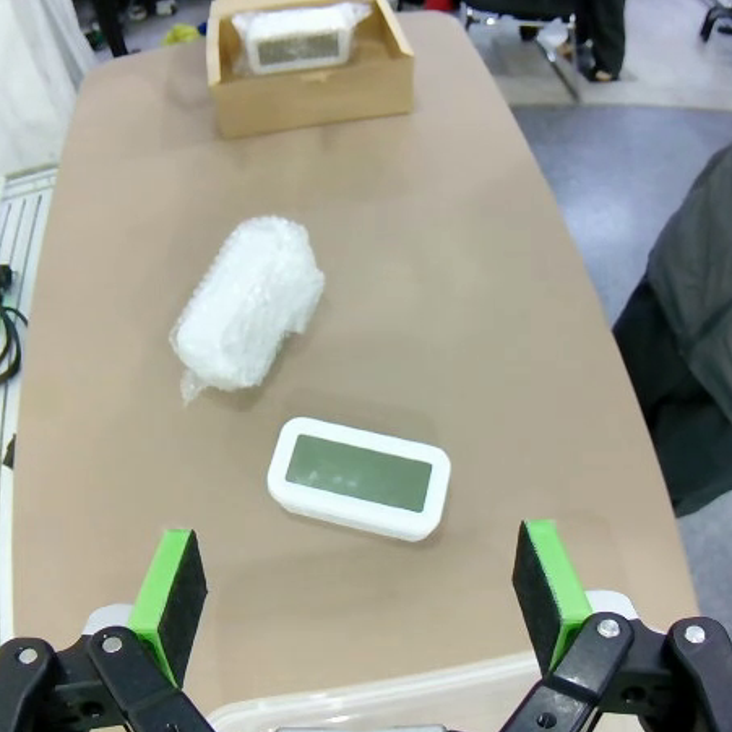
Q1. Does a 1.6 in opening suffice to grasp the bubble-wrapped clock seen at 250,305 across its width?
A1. no

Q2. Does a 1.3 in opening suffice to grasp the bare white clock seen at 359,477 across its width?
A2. no

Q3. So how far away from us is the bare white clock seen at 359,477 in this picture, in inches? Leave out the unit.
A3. 17.5

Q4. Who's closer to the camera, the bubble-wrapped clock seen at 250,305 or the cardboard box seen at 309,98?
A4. bubble-wrapped clock

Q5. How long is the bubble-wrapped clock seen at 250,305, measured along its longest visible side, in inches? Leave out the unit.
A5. 7.2

